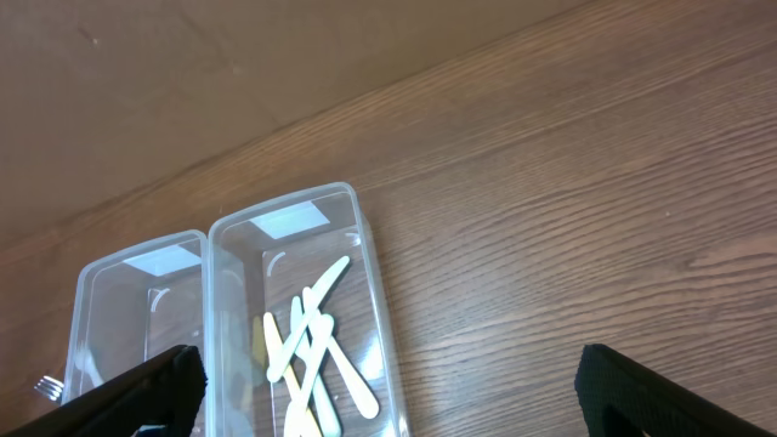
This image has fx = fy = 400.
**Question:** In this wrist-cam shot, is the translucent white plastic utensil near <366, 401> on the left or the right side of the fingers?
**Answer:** Going by the photo, left.

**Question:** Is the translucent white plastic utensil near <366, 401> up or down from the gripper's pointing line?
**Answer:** Shift down.

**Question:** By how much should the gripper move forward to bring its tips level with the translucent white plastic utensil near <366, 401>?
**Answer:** 0.239 m forward.

